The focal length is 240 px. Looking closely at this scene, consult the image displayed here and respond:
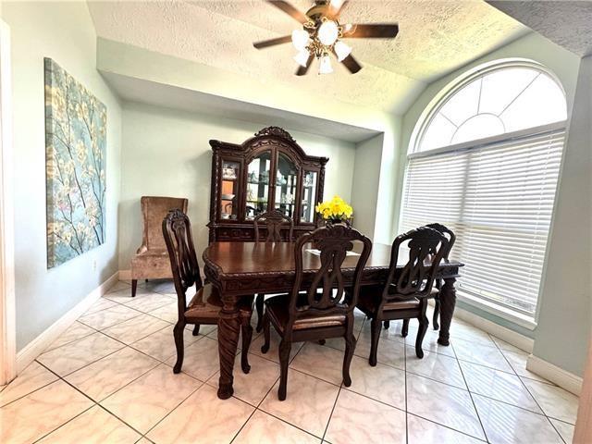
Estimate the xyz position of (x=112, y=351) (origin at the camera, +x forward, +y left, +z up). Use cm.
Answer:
(170, 133, -94)

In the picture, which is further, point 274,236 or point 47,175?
point 274,236

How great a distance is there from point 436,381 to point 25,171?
298 centimetres

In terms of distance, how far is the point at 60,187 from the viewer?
1765 mm

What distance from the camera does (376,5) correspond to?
1.97 metres

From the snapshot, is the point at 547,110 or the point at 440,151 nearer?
the point at 547,110

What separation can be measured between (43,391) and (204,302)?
0.96 meters

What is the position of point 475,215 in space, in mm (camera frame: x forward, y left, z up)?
(2559, -1955, 75)

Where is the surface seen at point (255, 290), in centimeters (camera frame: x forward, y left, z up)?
(137, 23, -40)

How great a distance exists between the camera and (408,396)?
4.81 ft

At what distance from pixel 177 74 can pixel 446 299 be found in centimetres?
340

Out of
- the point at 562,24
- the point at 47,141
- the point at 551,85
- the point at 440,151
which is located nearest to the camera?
the point at 562,24

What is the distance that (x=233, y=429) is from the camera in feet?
3.86

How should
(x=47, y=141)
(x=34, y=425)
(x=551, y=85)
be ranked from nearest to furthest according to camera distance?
(x=34, y=425)
(x=47, y=141)
(x=551, y=85)

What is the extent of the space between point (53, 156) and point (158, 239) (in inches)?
60.1

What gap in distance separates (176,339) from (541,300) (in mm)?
2666

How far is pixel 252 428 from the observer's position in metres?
1.19

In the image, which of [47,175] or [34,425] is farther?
[47,175]

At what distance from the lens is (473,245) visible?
259 centimetres

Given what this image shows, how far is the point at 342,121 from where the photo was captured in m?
3.23

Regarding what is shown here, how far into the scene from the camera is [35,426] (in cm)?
113

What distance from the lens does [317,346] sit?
1943 mm

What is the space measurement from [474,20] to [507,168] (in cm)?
138
